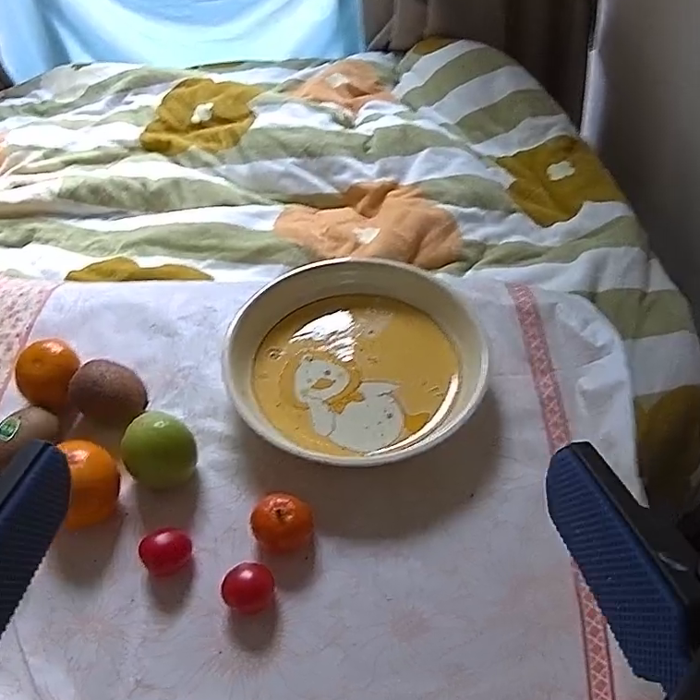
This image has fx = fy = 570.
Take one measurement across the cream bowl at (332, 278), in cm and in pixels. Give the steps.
Actual size ≈ 19.4 cm
Opposite edges: (223, 363), (488, 363)
Size in pixels = 488 - 223 = 265 px
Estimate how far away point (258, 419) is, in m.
0.377
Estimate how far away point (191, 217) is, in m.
0.882
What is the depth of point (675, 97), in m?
0.909
